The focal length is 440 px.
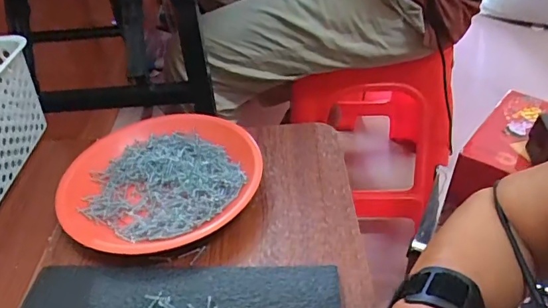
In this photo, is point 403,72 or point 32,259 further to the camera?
point 403,72

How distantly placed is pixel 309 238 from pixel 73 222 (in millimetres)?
215

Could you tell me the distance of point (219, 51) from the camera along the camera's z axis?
0.76m

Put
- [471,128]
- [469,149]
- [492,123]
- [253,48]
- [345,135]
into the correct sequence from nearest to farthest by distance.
[469,149]
[492,123]
[253,48]
[345,135]
[471,128]

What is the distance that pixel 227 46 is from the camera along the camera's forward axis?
0.76m

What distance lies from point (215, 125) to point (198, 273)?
182 mm

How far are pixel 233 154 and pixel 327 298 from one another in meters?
0.19

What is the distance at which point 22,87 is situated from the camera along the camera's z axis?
48.9cm

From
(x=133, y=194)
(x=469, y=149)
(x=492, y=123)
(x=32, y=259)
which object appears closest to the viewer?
(x=32, y=259)

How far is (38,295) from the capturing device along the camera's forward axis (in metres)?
0.36

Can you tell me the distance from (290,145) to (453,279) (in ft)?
0.89

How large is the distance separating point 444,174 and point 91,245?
0.59 meters

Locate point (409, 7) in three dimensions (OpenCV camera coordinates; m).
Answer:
(0.196, -0.212, 0.645)

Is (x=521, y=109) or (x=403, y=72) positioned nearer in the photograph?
(x=521, y=109)

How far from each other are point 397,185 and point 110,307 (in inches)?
38.26

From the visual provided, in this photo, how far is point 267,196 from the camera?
1.461ft

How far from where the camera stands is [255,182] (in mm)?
425

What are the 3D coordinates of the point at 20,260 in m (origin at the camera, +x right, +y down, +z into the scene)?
(-0.231, 0.097, 0.404)

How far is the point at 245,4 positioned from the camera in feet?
2.29

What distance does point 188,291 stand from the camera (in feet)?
1.16

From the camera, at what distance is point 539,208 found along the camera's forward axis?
11.30 inches

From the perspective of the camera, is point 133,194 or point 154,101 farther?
point 154,101

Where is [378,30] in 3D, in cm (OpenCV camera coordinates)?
(16.3, -19.2, 69.3)
